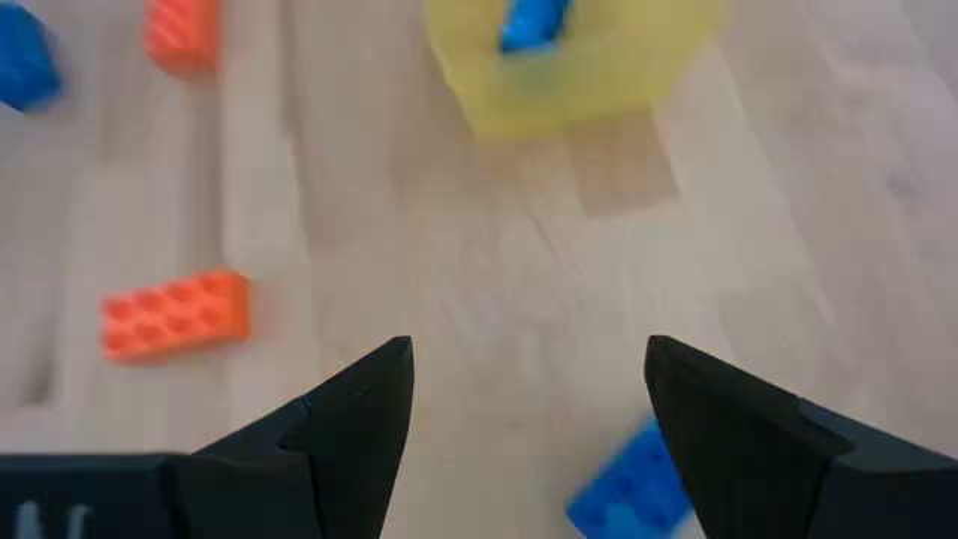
A gripper closing on the orange brick near [187, 313] needs an opening of about 3.2 cm.
The camera sees the orange brick near [187, 313] at a depth of 22.0 cm.
The orange brick near [187, 313] lies at a distance from the yellow bin near [609, 69] of about 21.8 cm.
Looking at the blue block near [630, 506] and the yellow bin, the one further back is the yellow bin.
